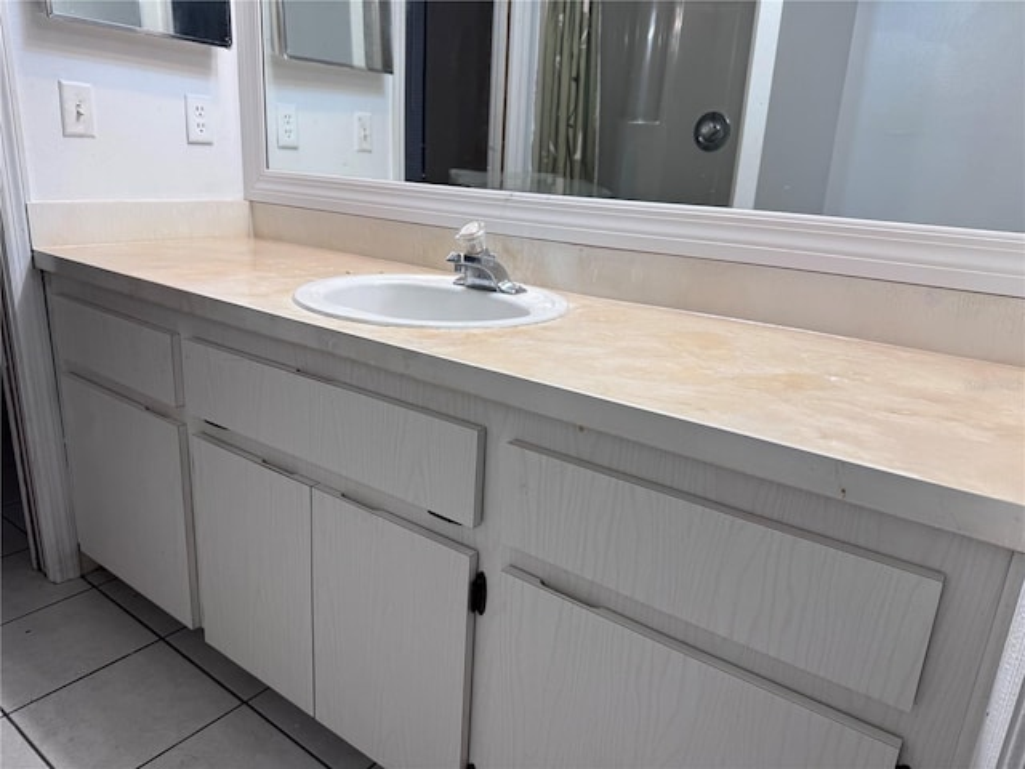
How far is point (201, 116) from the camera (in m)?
1.692
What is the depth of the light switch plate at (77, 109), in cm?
147.4
